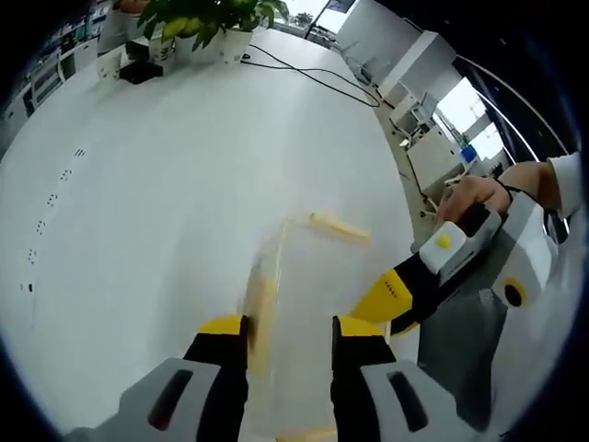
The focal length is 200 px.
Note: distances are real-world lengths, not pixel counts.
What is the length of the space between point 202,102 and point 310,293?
1.133 feet

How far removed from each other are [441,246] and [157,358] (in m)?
0.24

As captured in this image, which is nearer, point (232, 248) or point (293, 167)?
point (232, 248)

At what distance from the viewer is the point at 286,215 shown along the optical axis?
0.23 m

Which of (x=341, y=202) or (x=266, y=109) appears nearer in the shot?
(x=341, y=202)

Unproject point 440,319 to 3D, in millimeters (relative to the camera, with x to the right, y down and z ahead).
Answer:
(288, 176, 260)

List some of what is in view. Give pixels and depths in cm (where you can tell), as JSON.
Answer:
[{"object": "white table", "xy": [155, 176], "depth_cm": 18.7}, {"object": "clear container", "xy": [308, 303]}]

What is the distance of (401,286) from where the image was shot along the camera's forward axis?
0.10m

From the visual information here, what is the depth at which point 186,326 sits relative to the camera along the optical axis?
14.4cm

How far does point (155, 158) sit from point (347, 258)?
282 millimetres

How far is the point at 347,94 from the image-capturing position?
1.706ft

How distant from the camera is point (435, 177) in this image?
1843 millimetres

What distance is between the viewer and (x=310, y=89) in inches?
16.69

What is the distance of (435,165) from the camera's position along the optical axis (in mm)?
1855

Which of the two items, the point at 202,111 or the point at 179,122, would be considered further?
the point at 202,111

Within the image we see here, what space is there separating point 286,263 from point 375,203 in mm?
203

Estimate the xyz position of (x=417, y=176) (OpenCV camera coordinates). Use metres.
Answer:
(1.706, -0.701, 2.147)

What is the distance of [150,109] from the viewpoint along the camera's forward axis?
8.60 inches
